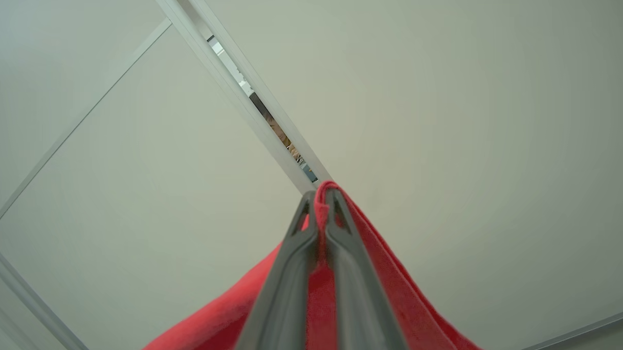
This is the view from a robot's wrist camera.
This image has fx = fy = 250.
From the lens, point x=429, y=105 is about 56.1 centimetres away.
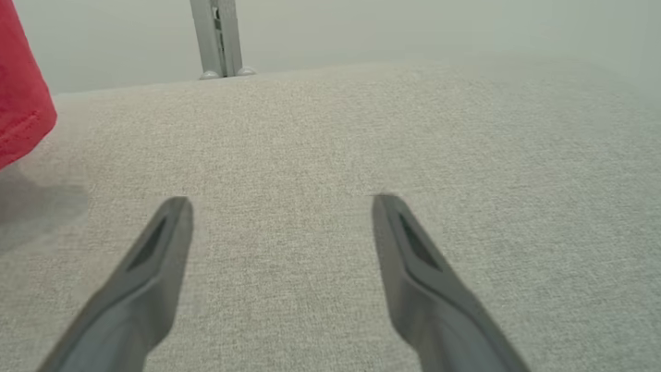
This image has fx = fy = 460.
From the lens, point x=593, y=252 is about 27.4 centimetres away.
